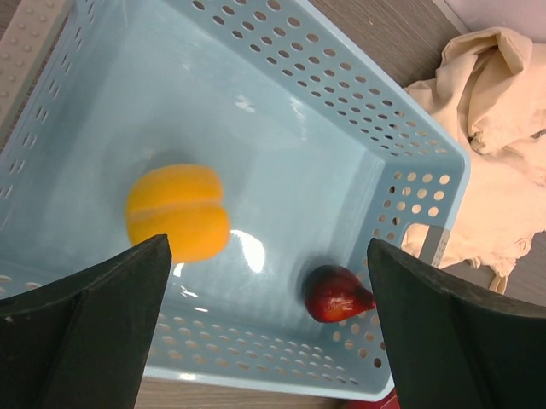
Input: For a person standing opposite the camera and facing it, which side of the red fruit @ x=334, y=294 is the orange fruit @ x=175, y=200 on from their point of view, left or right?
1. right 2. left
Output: 1.
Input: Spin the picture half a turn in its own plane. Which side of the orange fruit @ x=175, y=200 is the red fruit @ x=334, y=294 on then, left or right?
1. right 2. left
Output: 2.
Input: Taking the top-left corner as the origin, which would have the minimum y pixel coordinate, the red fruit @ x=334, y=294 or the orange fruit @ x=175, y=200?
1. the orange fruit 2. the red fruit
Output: 1.
